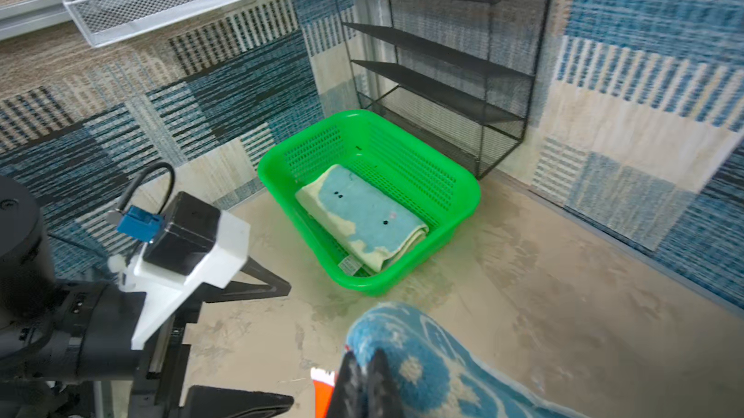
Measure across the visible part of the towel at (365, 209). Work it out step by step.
True size: about 12.2 cm
Opposite edges: (337, 240), (381, 192)
Size in pixels = sqrt((381 - 337)^2 + (240 - 192)^2) = 65 px
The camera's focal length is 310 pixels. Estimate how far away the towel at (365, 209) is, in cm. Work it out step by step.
Distance from the camera = focal length * true size / size in pixels = 310 * 12.2 / 65 = 58.2 cm
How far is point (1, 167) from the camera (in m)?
0.481
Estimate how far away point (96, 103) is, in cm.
51.3
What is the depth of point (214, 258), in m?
0.170
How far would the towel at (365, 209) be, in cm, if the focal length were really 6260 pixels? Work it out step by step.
Distance from the camera = focal length * true size / size in pixels = 6260 * 12.2 / 65 = 1175.0 cm
